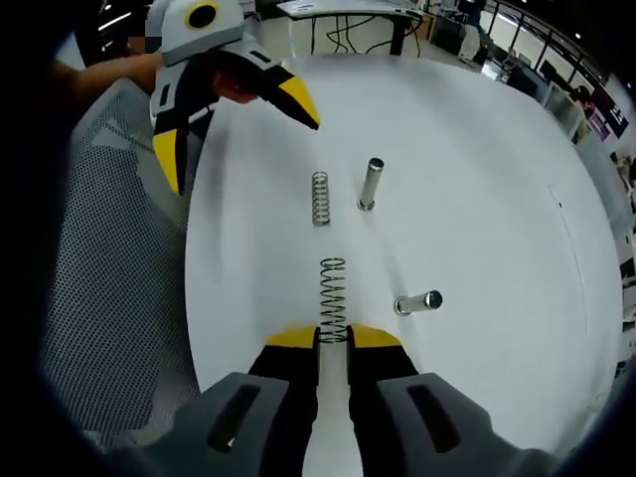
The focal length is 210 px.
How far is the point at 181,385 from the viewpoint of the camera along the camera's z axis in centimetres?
13.0

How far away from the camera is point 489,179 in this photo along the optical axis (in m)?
0.216

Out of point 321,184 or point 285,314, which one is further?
point 321,184

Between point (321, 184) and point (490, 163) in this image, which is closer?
point (321, 184)

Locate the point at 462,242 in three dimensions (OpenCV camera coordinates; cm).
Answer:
(13.9, 0.8, 18.2)

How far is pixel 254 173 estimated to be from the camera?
0.721 ft

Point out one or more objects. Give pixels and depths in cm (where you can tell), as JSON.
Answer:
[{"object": "curly wire spring", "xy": [333, 283]}, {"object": "shiny round pin", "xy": [417, 301], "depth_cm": 12.1}]

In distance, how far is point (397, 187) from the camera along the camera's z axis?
20.8 centimetres

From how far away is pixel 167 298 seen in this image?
0.557 ft

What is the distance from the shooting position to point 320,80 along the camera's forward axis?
30.7 centimetres

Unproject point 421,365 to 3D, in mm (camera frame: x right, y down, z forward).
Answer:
(81, 110, 139)

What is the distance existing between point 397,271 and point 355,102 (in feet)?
0.834

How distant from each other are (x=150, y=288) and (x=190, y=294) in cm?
4.9

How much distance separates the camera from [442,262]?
175 mm

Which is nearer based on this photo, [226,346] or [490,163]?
[226,346]

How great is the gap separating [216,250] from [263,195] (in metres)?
0.075

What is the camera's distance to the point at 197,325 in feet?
0.513

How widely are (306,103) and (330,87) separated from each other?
21.9cm
